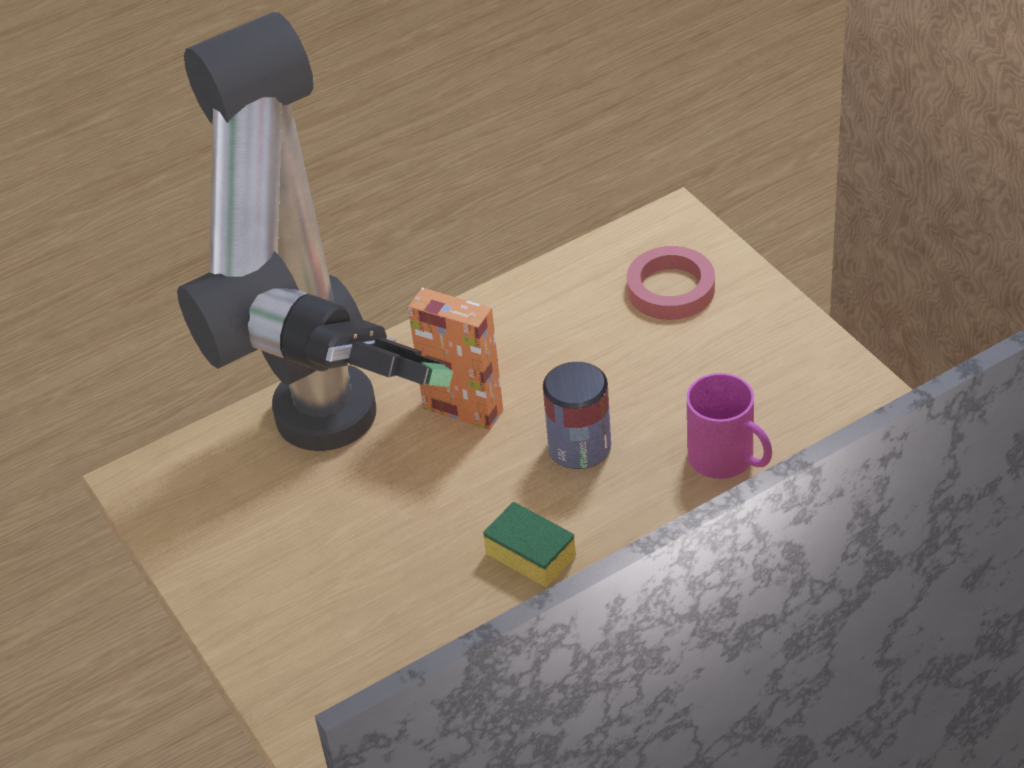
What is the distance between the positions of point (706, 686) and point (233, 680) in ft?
1.705

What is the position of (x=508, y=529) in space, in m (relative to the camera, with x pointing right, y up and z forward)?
(-0.004, -0.161, 2.251)

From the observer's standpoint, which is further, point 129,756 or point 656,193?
point 656,193

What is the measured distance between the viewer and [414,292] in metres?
3.969

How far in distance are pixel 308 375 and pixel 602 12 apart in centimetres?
241.1

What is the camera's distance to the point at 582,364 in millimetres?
2320

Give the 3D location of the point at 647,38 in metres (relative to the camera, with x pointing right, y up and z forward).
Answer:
(0.299, 0.762, 4.491)

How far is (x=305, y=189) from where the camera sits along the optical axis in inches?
86.49

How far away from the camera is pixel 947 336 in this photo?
2.811 metres

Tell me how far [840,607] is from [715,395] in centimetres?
36.1

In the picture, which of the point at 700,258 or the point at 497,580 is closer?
the point at 497,580

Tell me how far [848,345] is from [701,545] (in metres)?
0.685

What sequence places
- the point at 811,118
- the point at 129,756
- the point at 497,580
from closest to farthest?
the point at 497,580
the point at 129,756
the point at 811,118

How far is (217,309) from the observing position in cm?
204.9

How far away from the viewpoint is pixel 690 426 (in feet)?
7.548

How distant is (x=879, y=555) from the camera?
204.3 cm

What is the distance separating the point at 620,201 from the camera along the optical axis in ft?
13.497
